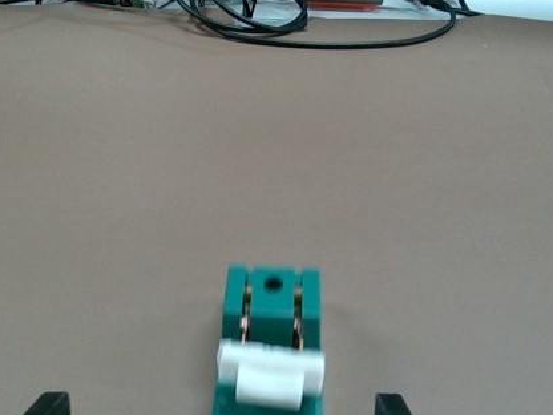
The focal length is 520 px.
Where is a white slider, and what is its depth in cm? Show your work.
Location: (271, 375)
Edges: (218, 368), (322, 383)
Apparent span = √((322 − 218)² + (383 − 368)²) = 105 px
True span ≈ 3.7 cm
Distance = focal length × true span ÷ apparent span = 520 × 3.7 ÷ 105 = 18.3 cm
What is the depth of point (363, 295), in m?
0.28
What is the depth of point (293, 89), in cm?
44.2
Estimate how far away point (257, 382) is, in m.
0.18
